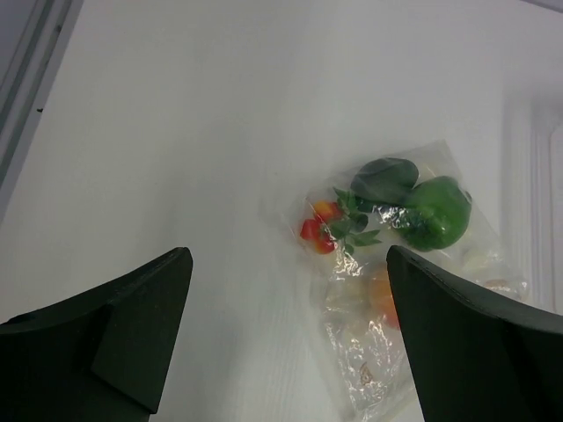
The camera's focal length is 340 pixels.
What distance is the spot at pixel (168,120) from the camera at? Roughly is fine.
16 inches
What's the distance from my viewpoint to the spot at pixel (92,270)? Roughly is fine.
14 inches
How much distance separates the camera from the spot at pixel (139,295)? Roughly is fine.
4 inches
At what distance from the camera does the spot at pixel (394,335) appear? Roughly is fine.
15 inches
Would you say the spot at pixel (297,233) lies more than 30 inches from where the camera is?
No
